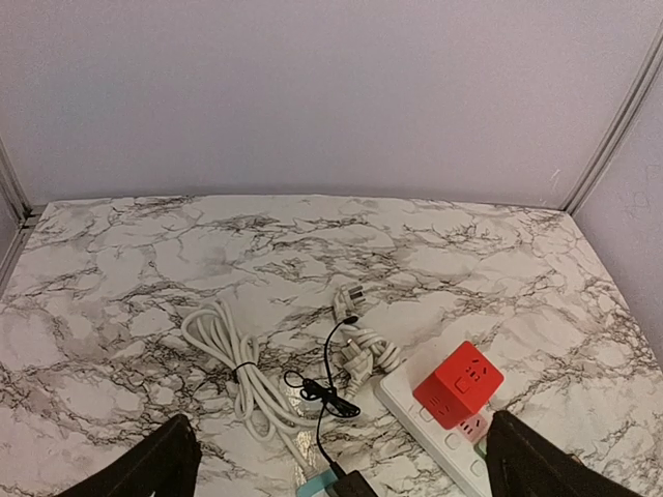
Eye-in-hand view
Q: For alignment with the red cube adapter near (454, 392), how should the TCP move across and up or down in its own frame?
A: Right by 106 mm / down by 151 mm
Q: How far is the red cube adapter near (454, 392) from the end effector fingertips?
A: Around 239 mm
